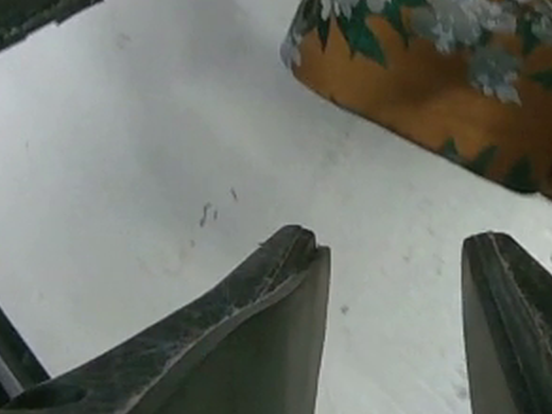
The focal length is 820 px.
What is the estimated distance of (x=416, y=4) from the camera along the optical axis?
0.596ft

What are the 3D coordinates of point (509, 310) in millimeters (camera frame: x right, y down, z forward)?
(29, 13, 100)

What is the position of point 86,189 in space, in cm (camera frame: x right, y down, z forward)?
(-7.5, -0.8, 34.9)

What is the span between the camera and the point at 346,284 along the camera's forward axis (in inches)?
10.16

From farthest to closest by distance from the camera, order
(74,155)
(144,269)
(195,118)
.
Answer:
(74,155), (144,269), (195,118)

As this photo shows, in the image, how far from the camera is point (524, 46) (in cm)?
17.3

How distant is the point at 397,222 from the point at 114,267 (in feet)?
0.445

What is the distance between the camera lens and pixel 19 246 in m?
0.381

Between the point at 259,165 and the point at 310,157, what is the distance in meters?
0.022

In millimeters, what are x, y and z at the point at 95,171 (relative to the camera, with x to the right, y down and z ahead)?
(-71, -15, 345)

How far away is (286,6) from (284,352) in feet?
0.614

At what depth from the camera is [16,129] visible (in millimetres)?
384

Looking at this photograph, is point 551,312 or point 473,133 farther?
point 473,133

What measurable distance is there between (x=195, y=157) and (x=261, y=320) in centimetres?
20.9

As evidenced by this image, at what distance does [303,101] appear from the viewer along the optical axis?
0.269m

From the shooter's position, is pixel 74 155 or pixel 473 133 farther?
pixel 74 155

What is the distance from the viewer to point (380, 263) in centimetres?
25.0

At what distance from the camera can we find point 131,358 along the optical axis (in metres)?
0.091

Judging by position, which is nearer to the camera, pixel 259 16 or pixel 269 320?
pixel 269 320

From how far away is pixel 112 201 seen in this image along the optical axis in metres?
0.338

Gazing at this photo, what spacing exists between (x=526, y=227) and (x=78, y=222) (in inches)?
7.89

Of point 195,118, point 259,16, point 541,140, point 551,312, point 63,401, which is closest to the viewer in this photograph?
point 63,401

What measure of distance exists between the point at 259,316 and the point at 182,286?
21.2 centimetres
